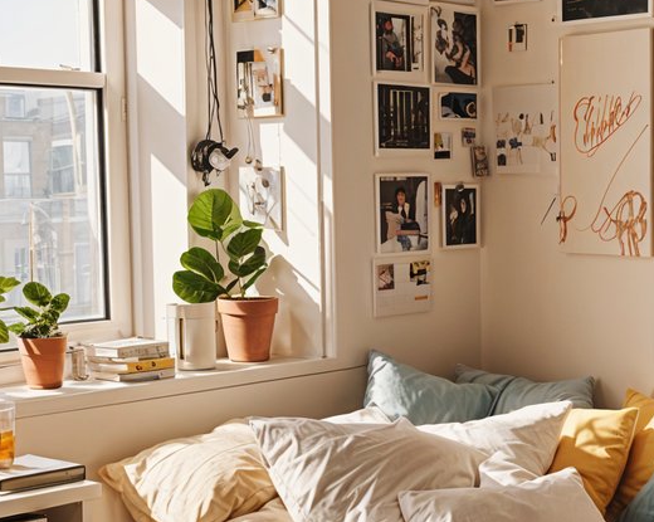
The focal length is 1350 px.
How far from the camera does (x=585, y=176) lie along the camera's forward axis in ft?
11.4

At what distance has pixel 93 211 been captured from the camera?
3.66 meters

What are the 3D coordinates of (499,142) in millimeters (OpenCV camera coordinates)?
(481, -329, 3720)

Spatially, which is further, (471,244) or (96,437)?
(471,244)

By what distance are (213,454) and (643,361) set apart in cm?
112

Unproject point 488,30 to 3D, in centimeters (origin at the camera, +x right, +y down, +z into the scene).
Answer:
(45, -64, 373)

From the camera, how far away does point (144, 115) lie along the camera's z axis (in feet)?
12.0

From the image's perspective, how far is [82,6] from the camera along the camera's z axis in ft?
12.0

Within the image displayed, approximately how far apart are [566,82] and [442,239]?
56cm

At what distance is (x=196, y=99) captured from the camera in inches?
143

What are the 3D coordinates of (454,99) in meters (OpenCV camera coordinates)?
(0.35, -0.45, 3.71)

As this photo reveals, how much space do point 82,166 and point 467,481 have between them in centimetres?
138

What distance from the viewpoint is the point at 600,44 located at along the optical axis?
3.41 meters

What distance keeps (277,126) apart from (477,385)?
0.87 meters

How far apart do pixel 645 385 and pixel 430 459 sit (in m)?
0.73

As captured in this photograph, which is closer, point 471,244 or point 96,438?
point 96,438

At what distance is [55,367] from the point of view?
10.7 ft

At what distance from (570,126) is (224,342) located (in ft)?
3.55

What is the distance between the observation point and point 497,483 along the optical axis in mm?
2976

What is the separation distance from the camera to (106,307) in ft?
12.1
